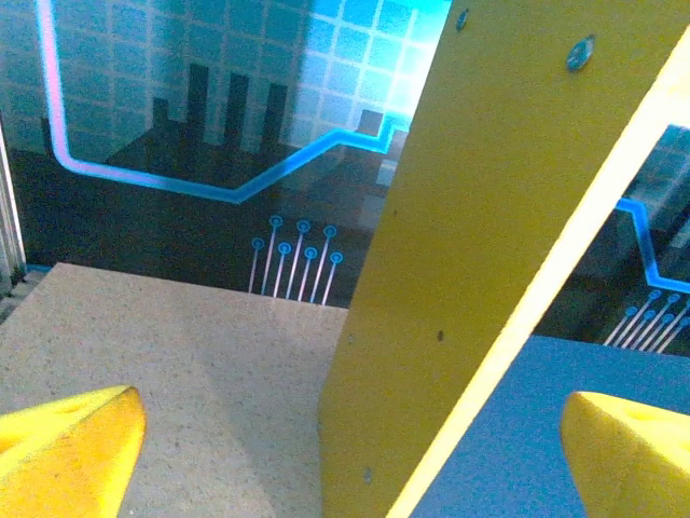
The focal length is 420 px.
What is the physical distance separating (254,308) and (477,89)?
0.449 meters

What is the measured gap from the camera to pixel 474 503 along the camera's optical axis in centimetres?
27.7

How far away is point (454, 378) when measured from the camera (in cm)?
19.0

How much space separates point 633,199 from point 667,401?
285 millimetres

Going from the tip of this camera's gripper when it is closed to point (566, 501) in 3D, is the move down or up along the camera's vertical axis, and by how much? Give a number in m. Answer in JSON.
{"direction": "down", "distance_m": 0.139}

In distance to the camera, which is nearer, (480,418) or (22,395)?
(480,418)

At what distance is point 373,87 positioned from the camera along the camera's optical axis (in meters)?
0.473

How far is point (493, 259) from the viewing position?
0.575 feet

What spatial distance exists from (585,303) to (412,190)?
0.527 metres

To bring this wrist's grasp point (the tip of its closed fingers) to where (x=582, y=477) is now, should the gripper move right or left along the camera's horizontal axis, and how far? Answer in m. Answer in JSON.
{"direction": "right", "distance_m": 0.048}

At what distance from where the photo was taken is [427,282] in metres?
0.238

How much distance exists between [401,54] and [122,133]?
32.9 centimetres

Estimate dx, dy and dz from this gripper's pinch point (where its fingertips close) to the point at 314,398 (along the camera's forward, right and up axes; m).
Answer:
(0.395, -0.037, -0.129)

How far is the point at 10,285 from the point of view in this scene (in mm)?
528

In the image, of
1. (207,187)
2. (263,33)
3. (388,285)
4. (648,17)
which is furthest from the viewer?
(207,187)

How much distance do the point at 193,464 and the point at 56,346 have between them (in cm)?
20.9

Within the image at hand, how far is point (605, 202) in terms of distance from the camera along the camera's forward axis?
131 mm

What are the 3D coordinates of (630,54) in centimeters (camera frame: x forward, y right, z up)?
(12.1, 8.3, 5.9)

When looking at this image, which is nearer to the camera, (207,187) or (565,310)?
(207,187)

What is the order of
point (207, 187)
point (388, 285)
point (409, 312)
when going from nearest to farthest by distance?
point (409, 312)
point (388, 285)
point (207, 187)

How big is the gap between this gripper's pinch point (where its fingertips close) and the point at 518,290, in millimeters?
91

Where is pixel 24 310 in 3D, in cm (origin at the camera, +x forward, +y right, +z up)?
(48.4, -37.4, -6.0)

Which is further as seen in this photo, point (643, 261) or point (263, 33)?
point (643, 261)

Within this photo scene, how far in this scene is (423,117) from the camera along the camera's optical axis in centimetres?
29.2

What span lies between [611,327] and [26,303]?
858mm

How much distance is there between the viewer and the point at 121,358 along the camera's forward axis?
1.521ft

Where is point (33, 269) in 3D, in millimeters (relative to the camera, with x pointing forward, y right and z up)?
(559, -419, -15)
